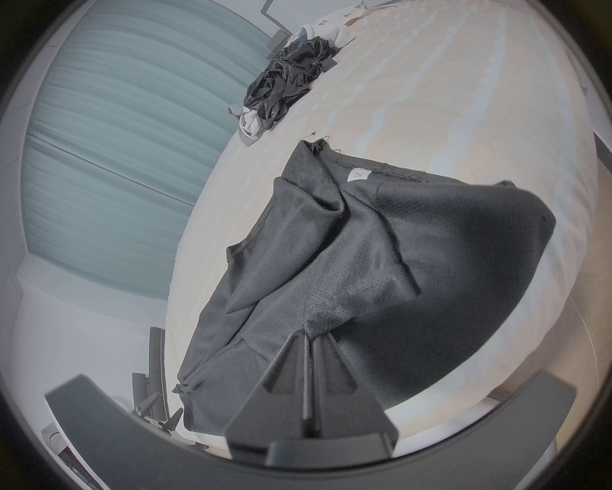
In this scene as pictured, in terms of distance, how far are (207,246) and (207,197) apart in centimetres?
44.2

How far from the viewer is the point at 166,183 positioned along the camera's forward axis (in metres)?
1.21

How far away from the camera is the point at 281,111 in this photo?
30.8 centimetres

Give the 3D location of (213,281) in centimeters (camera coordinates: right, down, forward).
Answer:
(-17.6, 6.9, 28.7)

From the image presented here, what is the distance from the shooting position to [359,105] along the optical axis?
5.88 inches

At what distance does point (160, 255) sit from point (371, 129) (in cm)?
231.3

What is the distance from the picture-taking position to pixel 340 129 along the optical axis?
0.523 feet

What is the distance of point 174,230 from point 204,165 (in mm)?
786

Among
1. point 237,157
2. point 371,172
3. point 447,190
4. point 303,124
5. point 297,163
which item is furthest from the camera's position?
point 237,157

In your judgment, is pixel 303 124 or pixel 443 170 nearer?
pixel 443 170

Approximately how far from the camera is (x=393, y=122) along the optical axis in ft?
0.37

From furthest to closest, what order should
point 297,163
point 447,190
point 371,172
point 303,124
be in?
point 303,124
point 297,163
point 371,172
point 447,190

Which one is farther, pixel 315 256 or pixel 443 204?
pixel 315 256

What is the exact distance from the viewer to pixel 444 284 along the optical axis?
6.8 centimetres

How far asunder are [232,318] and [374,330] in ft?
0.51

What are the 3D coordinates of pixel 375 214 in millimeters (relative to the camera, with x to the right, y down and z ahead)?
(42, -19, 93)

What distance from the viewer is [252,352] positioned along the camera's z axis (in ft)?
0.42

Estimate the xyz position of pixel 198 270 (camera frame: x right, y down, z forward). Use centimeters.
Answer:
(-29.7, 6.7, 40.6)

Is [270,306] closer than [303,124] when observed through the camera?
Yes

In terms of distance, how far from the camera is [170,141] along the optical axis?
3.322ft

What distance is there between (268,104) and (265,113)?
0.072 ft

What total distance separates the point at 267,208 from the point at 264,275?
0.09 meters

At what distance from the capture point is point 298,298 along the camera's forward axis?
113 millimetres
